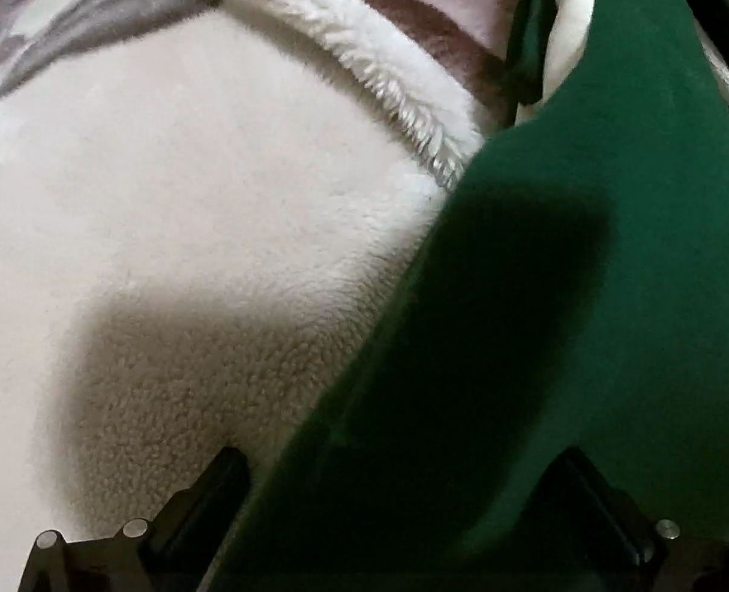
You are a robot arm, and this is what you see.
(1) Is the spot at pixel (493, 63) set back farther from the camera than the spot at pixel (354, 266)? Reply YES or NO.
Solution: YES
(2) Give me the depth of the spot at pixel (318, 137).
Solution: 5.1 inches
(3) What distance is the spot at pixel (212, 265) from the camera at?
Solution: 4.9 inches
